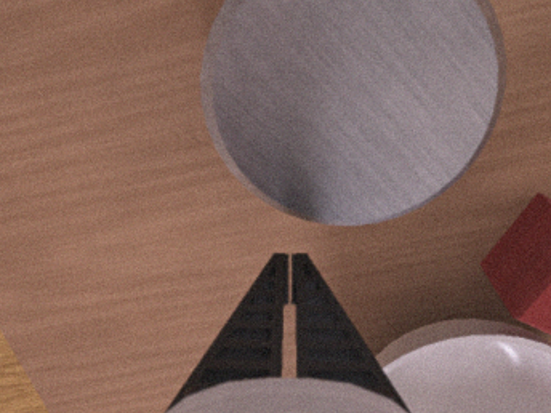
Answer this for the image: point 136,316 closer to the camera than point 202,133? No.
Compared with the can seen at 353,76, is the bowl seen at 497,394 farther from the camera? Yes.
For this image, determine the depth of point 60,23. Around 148 mm.
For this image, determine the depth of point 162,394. Around 230 mm.
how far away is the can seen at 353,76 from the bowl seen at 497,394 Around 174 mm.
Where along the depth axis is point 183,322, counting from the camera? Around 208 mm.
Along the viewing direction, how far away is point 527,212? Around 171 mm.
